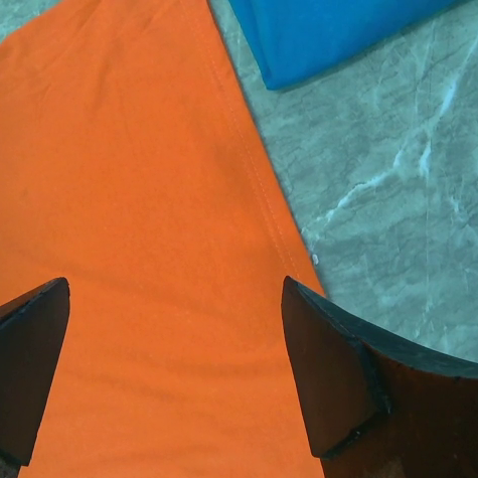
- Would the hand remain short of the cloth at <93, 155> following a 10 cm forward move along its axis? Yes or no?
= Yes.
- How far do the fingertips need to slide left or right to match up with the cloth at <93, 155>, in cm? Digits only. Count right as positive.
= -6.8
